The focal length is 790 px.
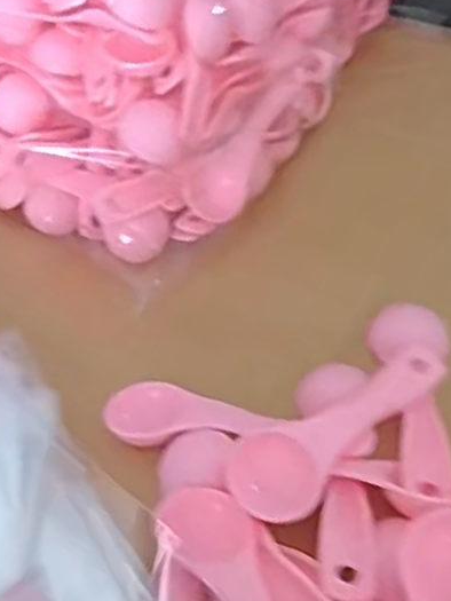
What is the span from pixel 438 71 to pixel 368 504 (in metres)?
0.347

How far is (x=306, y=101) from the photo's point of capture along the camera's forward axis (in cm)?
48.2

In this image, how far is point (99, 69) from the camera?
398 millimetres

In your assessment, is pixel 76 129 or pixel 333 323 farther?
pixel 76 129

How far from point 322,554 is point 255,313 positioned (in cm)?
14.3

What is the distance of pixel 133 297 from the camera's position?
41.6cm

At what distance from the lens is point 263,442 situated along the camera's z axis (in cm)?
31.5

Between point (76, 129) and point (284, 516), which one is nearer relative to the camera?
point (284, 516)

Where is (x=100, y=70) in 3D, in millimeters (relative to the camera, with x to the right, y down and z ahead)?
(-64, -118, 398)

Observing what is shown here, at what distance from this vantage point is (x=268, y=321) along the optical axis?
0.406 m

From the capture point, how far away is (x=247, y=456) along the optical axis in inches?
12.30

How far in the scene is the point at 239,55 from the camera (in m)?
0.413

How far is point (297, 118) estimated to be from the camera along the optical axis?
18.77 inches

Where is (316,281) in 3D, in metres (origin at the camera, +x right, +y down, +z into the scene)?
(0.047, -0.010, 0.417)

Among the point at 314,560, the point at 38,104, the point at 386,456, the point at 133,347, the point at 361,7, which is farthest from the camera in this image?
the point at 361,7

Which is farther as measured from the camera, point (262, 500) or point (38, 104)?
point (38, 104)

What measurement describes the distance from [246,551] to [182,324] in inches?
5.59

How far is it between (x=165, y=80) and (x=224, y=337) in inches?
5.21

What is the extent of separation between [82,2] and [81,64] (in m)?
0.031

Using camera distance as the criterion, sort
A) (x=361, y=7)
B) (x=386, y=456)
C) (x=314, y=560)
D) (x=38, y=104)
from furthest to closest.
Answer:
(x=361, y=7)
(x=38, y=104)
(x=386, y=456)
(x=314, y=560)

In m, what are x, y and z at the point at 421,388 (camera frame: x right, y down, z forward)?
(0.083, 0.037, 0.348)

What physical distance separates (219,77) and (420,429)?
205 millimetres

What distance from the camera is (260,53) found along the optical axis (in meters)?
0.430
